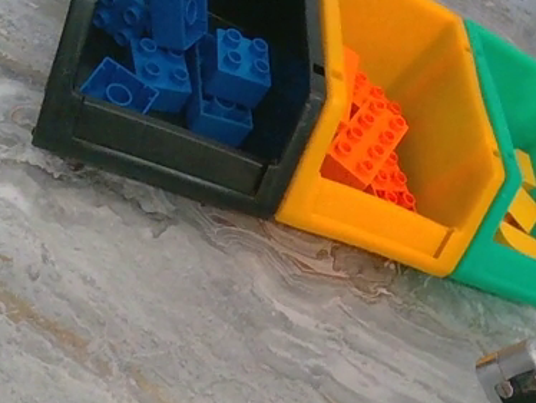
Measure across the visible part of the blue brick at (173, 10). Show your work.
Actual span ~ 3.3 cm
Endpoints: (149, 10), (207, 10)
Span in the image = 207 - 149 = 58 px
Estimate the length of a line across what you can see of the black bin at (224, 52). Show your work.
Actual span ~ 12.0 cm
Endpoints: (68, 8), (325, 81)
Span in the image = sqrt((325 - 68)**2 + (81 - 8)**2) = 267 px
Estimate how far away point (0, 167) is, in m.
0.259
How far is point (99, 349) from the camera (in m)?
0.244
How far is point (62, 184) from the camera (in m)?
0.270
